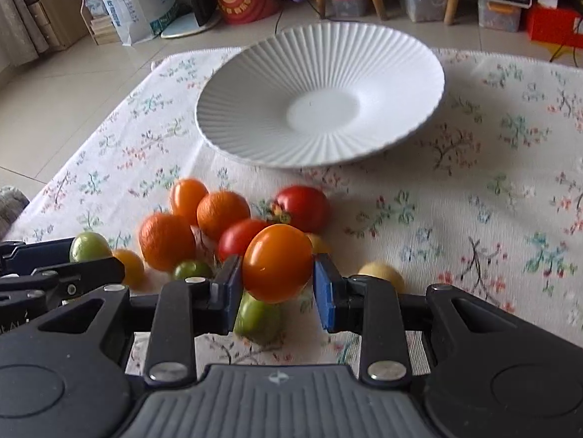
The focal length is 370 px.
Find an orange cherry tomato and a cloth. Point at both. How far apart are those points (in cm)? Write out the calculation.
Orange cherry tomato: pixel (278, 260), depth ≈ 14.2 cm
Cloth: pixel (533, 197), depth ≈ 21.7 cm
Difference in the image plane ≈ 18.2 cm
Depth difference = 21.7 - 14.2 = 7.5 cm
Total distance = √(difference in the image plane² + depth difference²) = √(18.2² + 7.5²) = 19.7 cm
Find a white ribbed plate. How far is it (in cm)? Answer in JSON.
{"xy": [323, 93], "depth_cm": 33.8}
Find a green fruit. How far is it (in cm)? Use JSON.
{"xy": [90, 246], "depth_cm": 18.5}
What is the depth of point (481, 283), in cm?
19.0
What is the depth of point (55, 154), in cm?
105.4
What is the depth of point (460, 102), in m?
0.29
